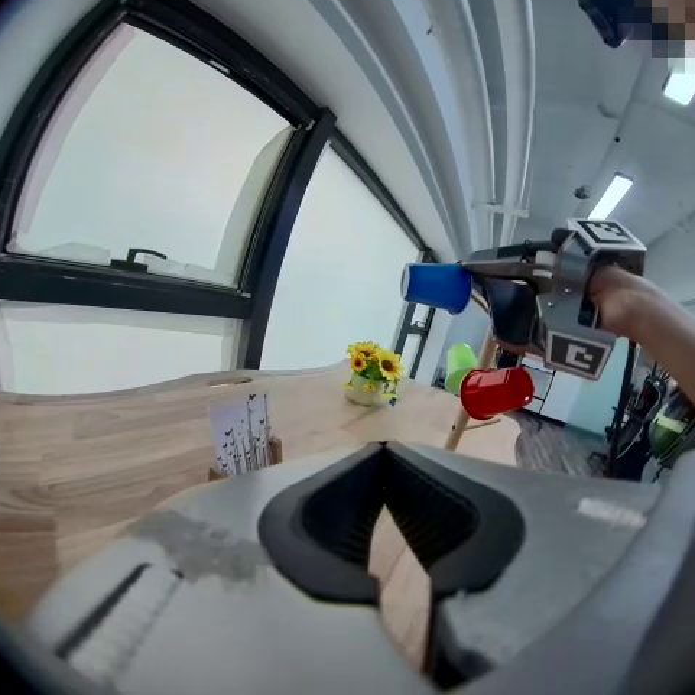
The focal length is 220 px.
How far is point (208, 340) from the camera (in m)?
0.705
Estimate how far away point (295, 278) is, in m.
1.002
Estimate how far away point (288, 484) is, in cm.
6.1
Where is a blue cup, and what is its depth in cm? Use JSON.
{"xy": [437, 286], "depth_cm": 26.2}
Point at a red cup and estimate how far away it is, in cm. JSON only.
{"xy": [496, 392], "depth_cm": 24.3}
